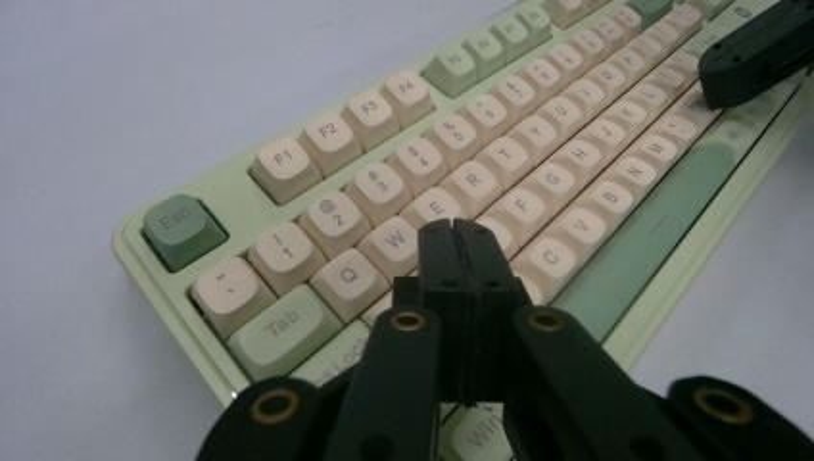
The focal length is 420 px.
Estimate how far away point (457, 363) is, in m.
0.08
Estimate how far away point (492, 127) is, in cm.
16.2
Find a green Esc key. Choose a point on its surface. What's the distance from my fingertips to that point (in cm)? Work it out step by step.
Where the fingertips would meet: pixel (442, 258), depth ≈ 11.4 cm
Green Esc key: pixel (185, 233), depth ≈ 12.2 cm
Forward = object depth − fingertip depth = 12.2 − 11.4 = 0.8 cm
Right of the fingertips ≈ -7.5 cm
Down from the fingertips ≈ -0.7 cm
Total distance = √(forward² + right² + down²) = √(0.8² + (-7.5)² + (-0.7)²) = 7.6 cm
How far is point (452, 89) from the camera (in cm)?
17.5
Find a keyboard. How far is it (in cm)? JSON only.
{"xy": [544, 133], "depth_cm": 16.5}
